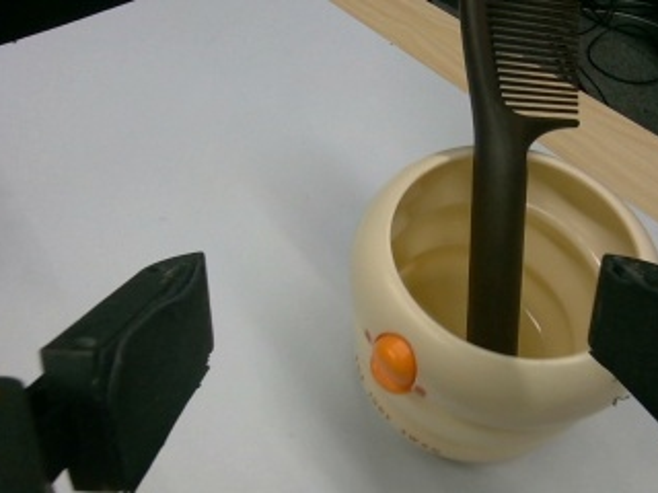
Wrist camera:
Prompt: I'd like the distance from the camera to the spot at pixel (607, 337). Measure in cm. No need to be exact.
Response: It's roughly 9 cm from the lens.

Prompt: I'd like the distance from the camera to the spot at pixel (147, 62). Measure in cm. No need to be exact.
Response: It's roughly 37 cm from the lens.

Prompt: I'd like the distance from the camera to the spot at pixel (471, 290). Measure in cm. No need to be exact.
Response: It's roughly 15 cm from the lens.

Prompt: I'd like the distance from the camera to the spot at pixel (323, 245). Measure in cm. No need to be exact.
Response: It's roughly 26 cm from the lens.

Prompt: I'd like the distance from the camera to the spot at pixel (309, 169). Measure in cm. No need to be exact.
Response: It's roughly 29 cm from the lens.

